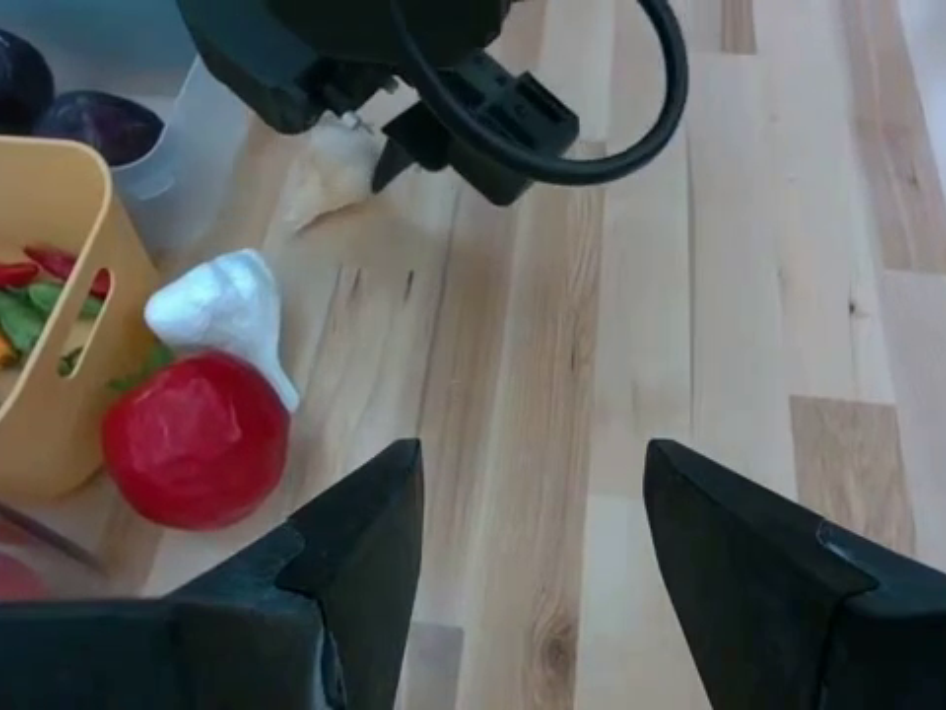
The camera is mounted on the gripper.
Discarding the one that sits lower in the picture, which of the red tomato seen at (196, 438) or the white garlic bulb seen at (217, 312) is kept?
The white garlic bulb

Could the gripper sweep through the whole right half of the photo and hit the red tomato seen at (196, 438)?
No

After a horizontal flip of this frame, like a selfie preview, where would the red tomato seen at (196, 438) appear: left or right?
Right

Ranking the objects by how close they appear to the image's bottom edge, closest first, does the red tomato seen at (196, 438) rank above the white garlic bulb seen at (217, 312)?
Yes

